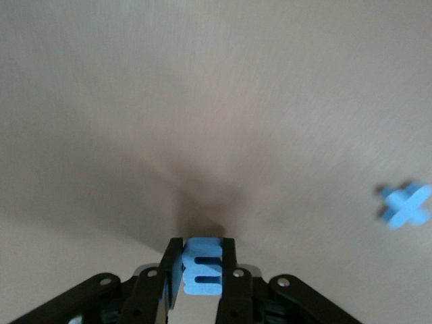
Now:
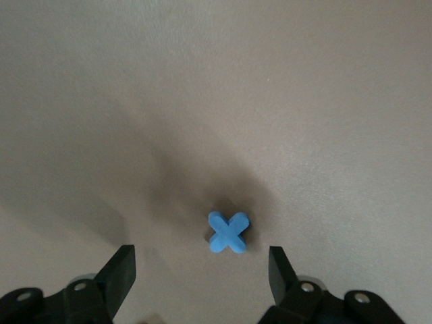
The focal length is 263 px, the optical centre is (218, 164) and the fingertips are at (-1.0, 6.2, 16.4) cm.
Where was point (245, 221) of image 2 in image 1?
[426, 190]
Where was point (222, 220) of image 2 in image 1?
[402, 196]
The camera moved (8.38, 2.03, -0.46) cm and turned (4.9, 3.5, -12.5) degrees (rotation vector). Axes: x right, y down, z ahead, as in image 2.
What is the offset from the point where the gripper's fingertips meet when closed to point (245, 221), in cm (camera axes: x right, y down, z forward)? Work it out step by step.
Match in image 1: (426, 190)
Lens distortion: small
Without the rotation = (426, 190) rotated by (-4.9, -3.5, 12.5) degrees = (392, 253)
Shift in x = 392 - 245 = 147 px
Pixels from centre = 392 - 218 = 174 px
Depth = (focal length * move right - pixels from centre * move ahead) / shift = (263 * 8.38 - 174 * (-0.46)) / 147 = (2203.94 - (-80.04)) / 147 = 2283.98 / 147 = 15.5 cm
Right of the camera = (x - centre x) * depth / focal length = (245 - 218) * 15.5 / 263 = 1.6 cm
Down from the camera = (y - centre y) * depth / focal length = (221 - 164) * 15.5 / 263 = 3.4 cm
Offset = (right, down, depth) - fingertips = (1.6, 3.4, 15.5) - (-1.0, 6.2, 16.4) = (2.6, -2.8, -0.9) cm
Between the fingers? no
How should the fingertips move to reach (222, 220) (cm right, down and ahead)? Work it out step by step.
Match in image 1: (402, 196)
Lens distortion: small
Without the rotation = (402, 196) rotated by (-4.9, -3.5, 12.5) degrees = (369, 254)
Shift in x = 369 - 222 = 147 px
Pixels from centre = 369 - 218 = 151 px
Depth = (focal length * move right - pixels from centre * move ahead) / shift = (263 * 8.38 - 151 * (-0.46)) / 147 = (2203.94 - (-69.46)) / 147 = 2273.4 / 147 = 15.5 cm
Right of the camera = (x - centre x) * depth / focal length = (222 - 218) * 15.5 / 263 = 0.2 cm
Down from the camera = (y - centre y) * depth / focal length = (220 - 164) * 15.5 / 263 = 3.3 cm
Offset = (right, down, depth) - fingertips = (0.2, 3.3, 15.5) - (-1.0, 6.2, 16.4) = (1.2, -2.9, -0.9) cm
Between the fingers? no
